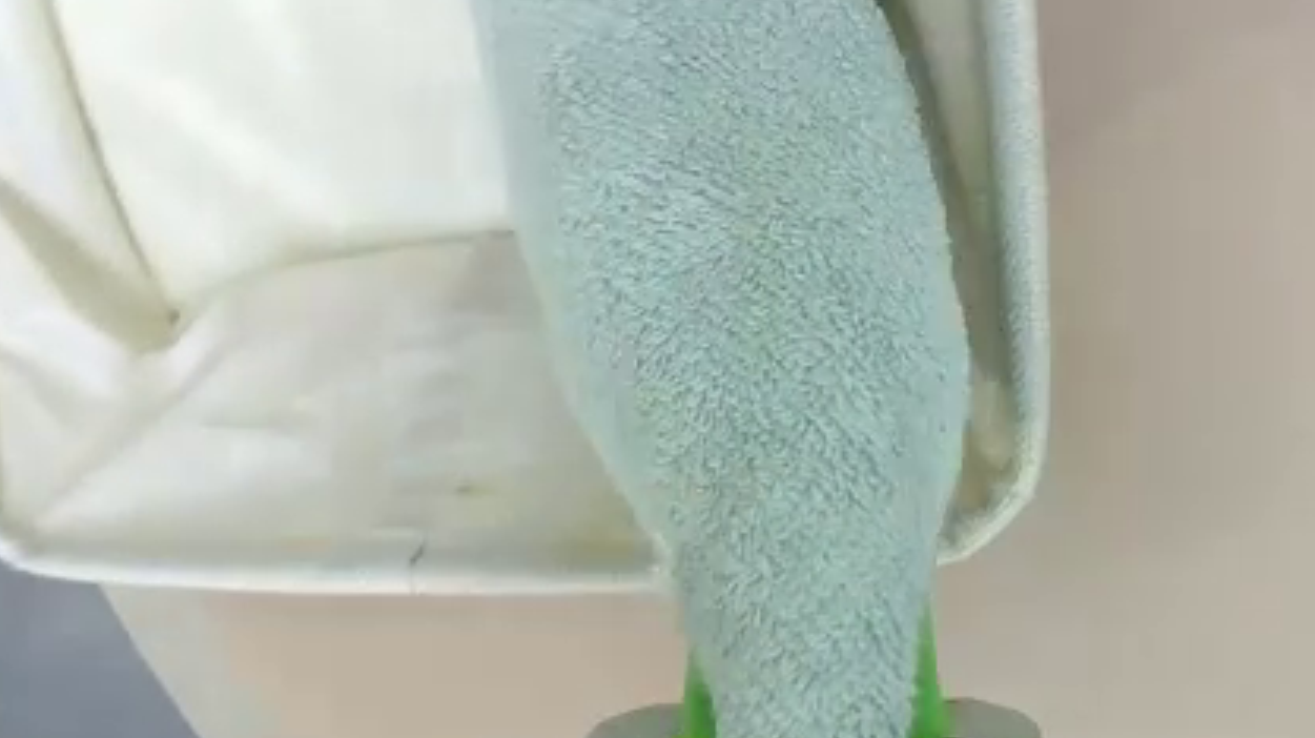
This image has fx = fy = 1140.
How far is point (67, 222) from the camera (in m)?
0.308
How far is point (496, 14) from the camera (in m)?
0.163
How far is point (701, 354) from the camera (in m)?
0.135
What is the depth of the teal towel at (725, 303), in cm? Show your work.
Physical size ≈ 5.2 cm
Endpoints: (557, 346), (948, 248)
Apparent size = √((948 − 557)² + (346 − 248)²) = 403 px
Depth = focal length × physical size / apparent size = 1140 × 5.2 / 403 = 14.7 cm
